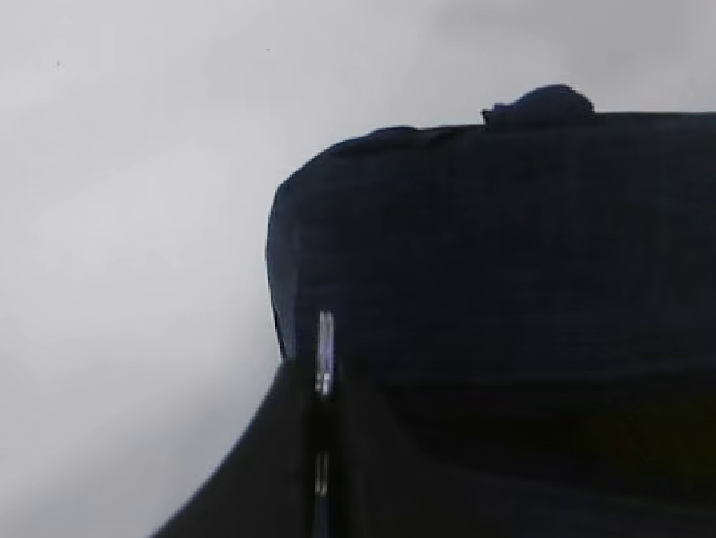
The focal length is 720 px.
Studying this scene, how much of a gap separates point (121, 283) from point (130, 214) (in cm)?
3.6

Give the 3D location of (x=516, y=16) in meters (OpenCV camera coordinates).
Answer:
(0.080, -0.128, 0.371)

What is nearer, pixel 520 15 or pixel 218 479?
pixel 218 479

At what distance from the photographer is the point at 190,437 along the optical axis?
13.06 inches

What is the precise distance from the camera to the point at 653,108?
0.355 metres

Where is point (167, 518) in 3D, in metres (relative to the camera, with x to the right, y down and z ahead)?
(-0.085, 0.111, 0.324)

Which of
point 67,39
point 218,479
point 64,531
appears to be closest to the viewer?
point 218,479

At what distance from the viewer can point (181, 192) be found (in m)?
0.360

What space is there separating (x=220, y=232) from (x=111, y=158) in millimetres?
72

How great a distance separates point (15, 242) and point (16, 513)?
13.0 centimetres

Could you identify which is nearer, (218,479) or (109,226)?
(218,479)

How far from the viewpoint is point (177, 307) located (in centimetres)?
34.7

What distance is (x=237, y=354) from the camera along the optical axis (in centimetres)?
33.9

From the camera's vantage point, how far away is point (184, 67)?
1.237 feet

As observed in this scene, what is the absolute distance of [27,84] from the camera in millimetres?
382

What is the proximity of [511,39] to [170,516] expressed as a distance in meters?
0.282

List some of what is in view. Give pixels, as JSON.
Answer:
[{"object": "ring", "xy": [324, 351]}]

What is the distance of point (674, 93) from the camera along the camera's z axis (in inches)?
14.01
